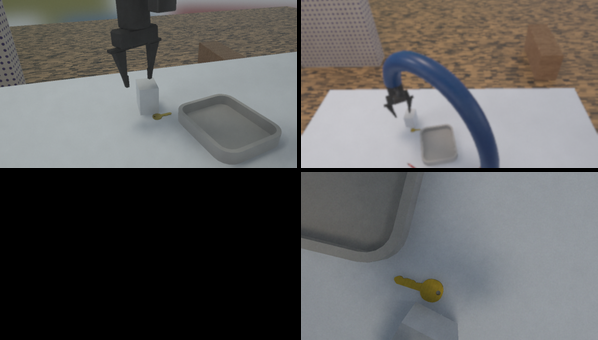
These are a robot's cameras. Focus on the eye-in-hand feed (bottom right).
At what distance from the camera does the tray at (336,185) appear? Tell me briefly. Around 22.2 centimetres.
How far does the key at (424,287) lie from the point of view of this shot? Tell me briefly. Roughly 22.3 centimetres.
i need the depth for point (570,304)
Tell me briefly. That's 22.4 centimetres.
What's the camera's distance to point (583,242)? Tell me briefly. 22.2 centimetres from the camera.
